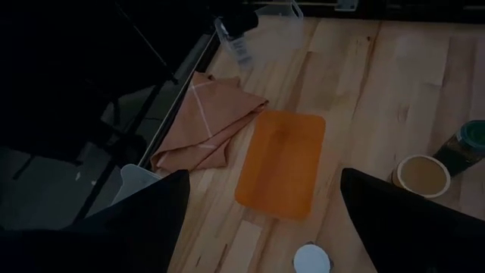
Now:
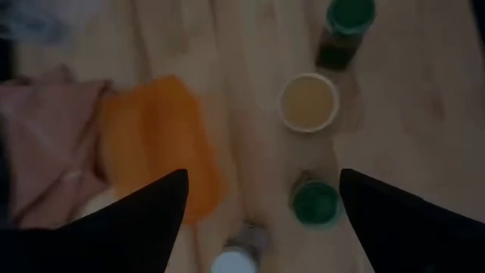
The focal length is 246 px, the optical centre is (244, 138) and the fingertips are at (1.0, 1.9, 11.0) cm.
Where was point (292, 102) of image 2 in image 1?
[410, 170]
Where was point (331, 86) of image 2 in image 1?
[446, 172]
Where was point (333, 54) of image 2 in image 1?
[451, 158]
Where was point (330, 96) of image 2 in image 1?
[444, 177]
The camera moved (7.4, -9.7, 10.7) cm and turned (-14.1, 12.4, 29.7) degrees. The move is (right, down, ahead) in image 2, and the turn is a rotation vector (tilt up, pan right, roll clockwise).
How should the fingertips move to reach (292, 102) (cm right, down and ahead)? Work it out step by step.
Match in image 1: (410, 170)
Lens distortion: small
Without the rotation = (410, 170) rotated by (14.1, -12.4, -29.7) degrees = (327, 44)
Disparity in y = 44 - 102 = -58 px
Pixels from centre = 44 - 138 = -94 px
Depth = (focal length × move down - pixels from centre × move ahead) / disparity = (246 × (-9.7) - (-94) × 10.7) / (-58) = (-2386.2 - (-1005.8)) / (-58) = -1380.4 / (-58) = 23.8 cm
Right of the camera = (x - centre x) × depth / focal length = (292 - 244) × 23.8 / 246 = 4.6 cm
Down from the camera = (y - centre y) × depth / focal length = (102 - 138) × 23.8 / 246 = -3.5 cm
From the fingertips = (right, down, depth) - fingertips = (4.6, -3.5, 23.8) - (1.0, 1.9, 11.0) = (3.6, -5.4, 12.8) cm
Between the fingers? no
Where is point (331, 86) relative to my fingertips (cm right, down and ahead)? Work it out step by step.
Match in image 1: (446, 172)
Lens distortion: small
Without the rotation = (446, 172) rotated by (14.1, -12.4, -29.7) degrees = (354, 31)
Disparity in y = 31 - 86 = -55 px
Pixels from centre = 31 - 138 = -107 px
Depth = (focal length × move down - pixels from centre × move ahead) / disparity = (246 × (-9.7) - (-107) × 10.7) / (-55) = (-2386.2 - (-1144.9)) / (-55) = -1241.3 / (-55) = 22.6 cm
Right of the camera = (x - centre x) × depth / focal length = (331 - 244) × 22.6 / 246 = 8.0 cm
Down from the camera = (y - centre y) × depth / focal length = (86 - 138) × 22.6 / 246 = -4.8 cm
From the fingertips = (right, down, depth) - fingertips = (8.0, -4.8, 22.6) - (1.0, 1.9, 11.0) = (7.0, -6.7, 11.6) cm
Between the fingers? no
